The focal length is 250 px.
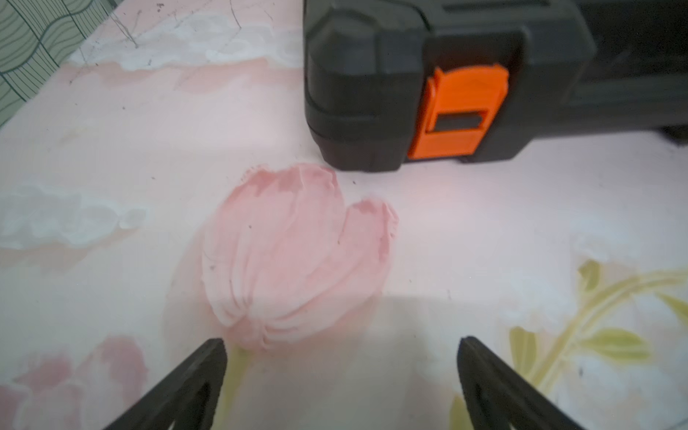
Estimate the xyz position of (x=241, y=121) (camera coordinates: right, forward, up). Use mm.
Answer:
(-79, 189, 67)

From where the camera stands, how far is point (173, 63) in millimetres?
231

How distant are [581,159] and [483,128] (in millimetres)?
95

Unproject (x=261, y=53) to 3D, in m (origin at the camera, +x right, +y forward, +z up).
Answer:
(-0.079, 0.234, 0.145)

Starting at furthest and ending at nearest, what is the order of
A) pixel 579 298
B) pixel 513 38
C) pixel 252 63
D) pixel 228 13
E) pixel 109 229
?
pixel 228 13 > pixel 252 63 > pixel 109 229 > pixel 579 298 > pixel 513 38

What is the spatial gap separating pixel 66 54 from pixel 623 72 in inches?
21.00

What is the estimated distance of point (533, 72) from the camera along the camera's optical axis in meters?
0.104

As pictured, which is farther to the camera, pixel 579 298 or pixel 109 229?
pixel 109 229

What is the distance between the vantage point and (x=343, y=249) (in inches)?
5.46

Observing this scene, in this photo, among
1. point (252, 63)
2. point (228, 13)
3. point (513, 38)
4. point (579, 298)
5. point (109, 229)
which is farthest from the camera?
point (228, 13)

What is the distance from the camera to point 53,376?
11.3cm

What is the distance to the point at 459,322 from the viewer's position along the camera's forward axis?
0.120m

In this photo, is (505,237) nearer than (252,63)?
Yes

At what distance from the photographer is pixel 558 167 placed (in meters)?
0.162

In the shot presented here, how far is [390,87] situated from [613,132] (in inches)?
7.20

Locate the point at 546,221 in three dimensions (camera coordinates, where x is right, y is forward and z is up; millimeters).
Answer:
(117, 144, -3)

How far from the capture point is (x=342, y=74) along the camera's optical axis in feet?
0.335

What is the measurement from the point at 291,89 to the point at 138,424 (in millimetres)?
207

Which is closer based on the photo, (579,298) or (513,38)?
(513,38)

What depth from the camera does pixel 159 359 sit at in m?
0.116

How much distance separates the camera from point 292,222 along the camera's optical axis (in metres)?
0.148

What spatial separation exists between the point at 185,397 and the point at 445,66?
146 mm

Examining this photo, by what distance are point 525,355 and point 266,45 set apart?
11.64 inches
